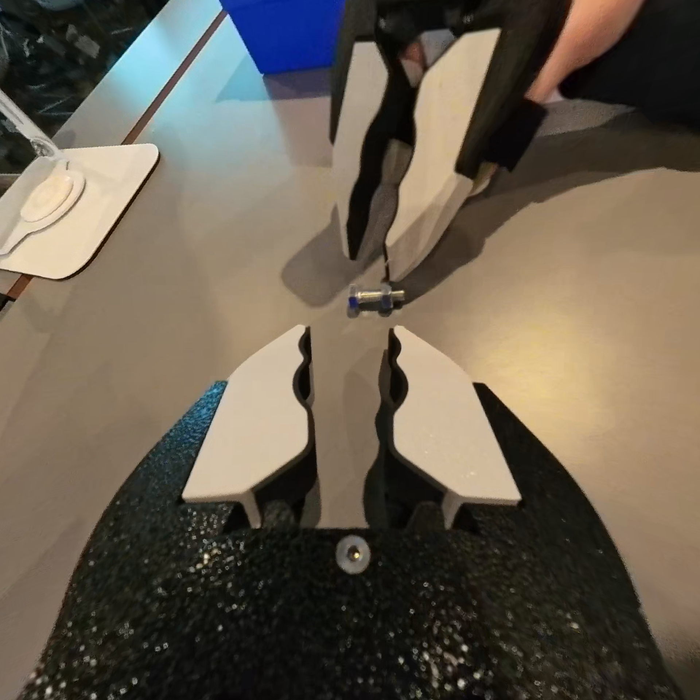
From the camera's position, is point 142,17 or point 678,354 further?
point 142,17

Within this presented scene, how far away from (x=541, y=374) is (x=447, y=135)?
10.9 cm

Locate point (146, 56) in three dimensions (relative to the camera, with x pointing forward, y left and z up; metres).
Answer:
(0.417, 0.289, 0.417)

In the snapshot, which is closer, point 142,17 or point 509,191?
point 509,191

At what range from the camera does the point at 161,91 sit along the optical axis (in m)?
0.36

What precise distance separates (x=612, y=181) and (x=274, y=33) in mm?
306

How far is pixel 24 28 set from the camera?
2.14 meters

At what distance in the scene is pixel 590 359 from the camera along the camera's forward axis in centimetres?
13.2

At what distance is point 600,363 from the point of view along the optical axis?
131 millimetres

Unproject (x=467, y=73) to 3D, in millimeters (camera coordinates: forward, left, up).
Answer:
(103, -41, 97)

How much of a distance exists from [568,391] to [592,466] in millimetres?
31

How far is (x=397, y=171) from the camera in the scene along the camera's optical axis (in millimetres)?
169

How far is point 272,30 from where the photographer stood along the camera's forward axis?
0.26m

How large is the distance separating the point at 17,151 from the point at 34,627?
3390 millimetres

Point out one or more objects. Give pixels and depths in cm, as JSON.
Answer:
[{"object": "bare grey counter", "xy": [151, 360], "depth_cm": 19.9}, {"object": "white base plate", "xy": [75, 211], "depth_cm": 29.4}, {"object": "bolt", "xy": [373, 299], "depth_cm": 16.5}, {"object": "blue bin", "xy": [287, 33], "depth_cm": 26.2}]

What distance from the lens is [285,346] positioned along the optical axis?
0.11 meters

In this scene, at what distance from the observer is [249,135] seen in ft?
0.90

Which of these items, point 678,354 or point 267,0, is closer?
point 678,354
